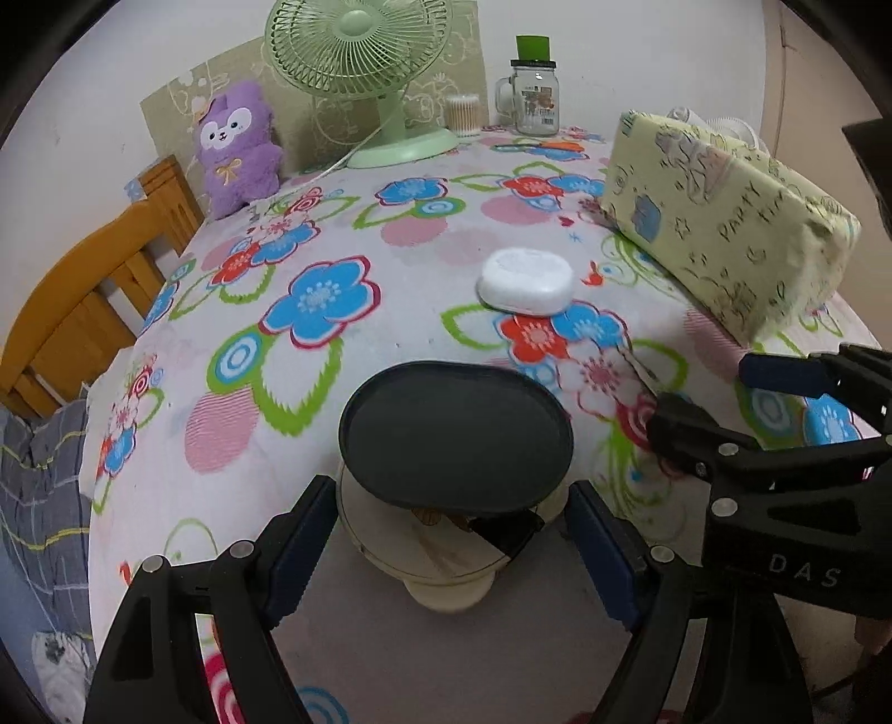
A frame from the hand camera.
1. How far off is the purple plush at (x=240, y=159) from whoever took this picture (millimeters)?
Roughly 333 mm.
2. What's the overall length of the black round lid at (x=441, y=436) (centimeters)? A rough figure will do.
I'd guess 7 cm.
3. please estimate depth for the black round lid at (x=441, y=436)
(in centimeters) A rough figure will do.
The black round lid at (x=441, y=436) sits about 11 cm away.
